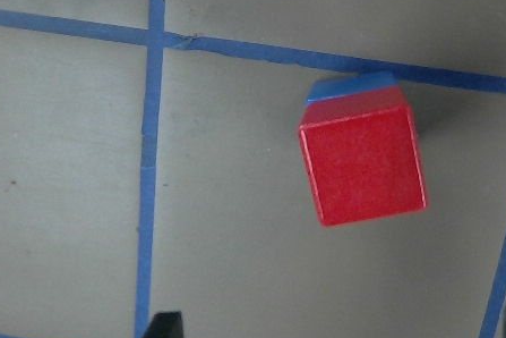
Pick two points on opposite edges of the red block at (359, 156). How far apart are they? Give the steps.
Real span ≈ 4.9 cm
Edges: (306, 167), (417, 145)
Span in the image = √((417 - 306)² + (167 - 145)²) = 113 px
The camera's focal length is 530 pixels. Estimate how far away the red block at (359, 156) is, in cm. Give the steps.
Distance from the camera = focal length × real span / span in the image = 530 × 4.9 / 113 = 23.0 cm
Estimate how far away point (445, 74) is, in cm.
30.9
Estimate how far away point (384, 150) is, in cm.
22.6
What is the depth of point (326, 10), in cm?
30.6
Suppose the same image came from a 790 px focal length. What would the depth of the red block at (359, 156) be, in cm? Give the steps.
Distance from the camera = focal length × real span / span in the image = 790 × 4.9 / 113 = 34.3 cm
